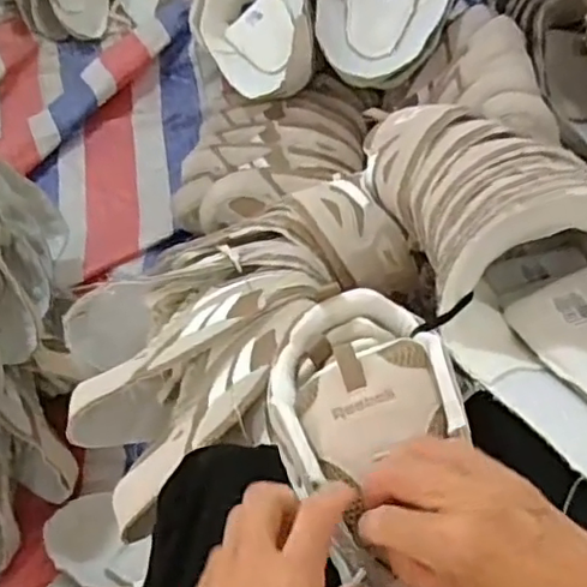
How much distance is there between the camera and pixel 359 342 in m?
0.450

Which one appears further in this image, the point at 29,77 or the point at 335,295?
the point at 29,77

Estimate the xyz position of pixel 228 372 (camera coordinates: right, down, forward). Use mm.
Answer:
(-51, 62, 561)

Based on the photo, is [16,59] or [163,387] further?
[16,59]

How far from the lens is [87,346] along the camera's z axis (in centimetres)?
65.5

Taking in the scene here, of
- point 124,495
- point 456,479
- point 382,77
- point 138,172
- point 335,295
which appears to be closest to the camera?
point 456,479

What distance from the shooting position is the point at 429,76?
0.940m

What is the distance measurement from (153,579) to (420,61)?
706mm

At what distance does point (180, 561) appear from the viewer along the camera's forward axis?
44.2 centimetres

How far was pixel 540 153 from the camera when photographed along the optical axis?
1.944 ft

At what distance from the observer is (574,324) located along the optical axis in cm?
51.1

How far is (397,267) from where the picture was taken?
0.656m

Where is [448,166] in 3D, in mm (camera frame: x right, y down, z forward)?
(125, -104, 612)

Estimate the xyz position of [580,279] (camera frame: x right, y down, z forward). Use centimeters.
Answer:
(19.8, -0.9, 52.6)

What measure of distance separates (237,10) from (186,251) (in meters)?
0.471

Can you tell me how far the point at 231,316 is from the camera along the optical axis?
58.9cm

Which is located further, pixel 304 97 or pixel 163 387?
pixel 304 97

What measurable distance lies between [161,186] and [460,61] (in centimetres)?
43.0

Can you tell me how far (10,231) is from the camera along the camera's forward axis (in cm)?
74.9

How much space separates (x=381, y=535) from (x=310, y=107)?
70.5 cm

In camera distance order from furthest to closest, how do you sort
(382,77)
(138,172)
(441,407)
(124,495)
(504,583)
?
(138,172) > (382,77) > (124,495) > (441,407) > (504,583)

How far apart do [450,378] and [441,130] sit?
1.014ft

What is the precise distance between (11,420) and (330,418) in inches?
17.75
